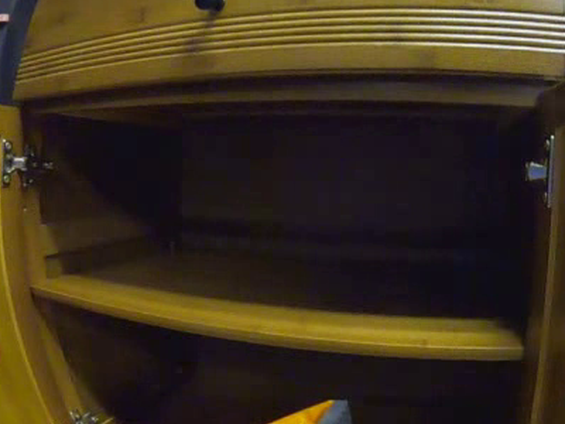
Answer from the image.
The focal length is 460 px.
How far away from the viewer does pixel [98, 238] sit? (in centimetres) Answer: Around 60.3 cm.
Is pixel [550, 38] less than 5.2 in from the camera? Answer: Nope.
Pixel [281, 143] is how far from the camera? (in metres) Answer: Around 0.730 m.
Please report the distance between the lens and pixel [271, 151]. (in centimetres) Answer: Around 73.5 cm.
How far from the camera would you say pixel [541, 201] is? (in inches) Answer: Around 11.0 in.
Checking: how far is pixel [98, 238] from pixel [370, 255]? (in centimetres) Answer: Around 41.5 cm.
